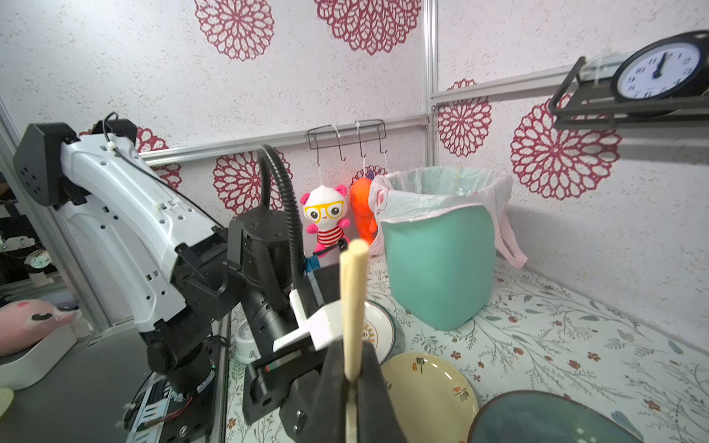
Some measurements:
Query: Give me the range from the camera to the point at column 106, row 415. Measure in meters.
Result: About 0.416 meters.
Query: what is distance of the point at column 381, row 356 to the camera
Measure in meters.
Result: About 0.434 meters from the camera.
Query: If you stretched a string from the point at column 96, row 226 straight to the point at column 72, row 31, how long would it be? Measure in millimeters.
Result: approx 443 millimeters
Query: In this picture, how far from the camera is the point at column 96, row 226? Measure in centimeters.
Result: Roughly 33.4 centimeters.
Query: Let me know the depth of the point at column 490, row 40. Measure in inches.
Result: About 24.4 inches from the camera.
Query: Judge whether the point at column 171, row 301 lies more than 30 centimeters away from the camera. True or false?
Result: true
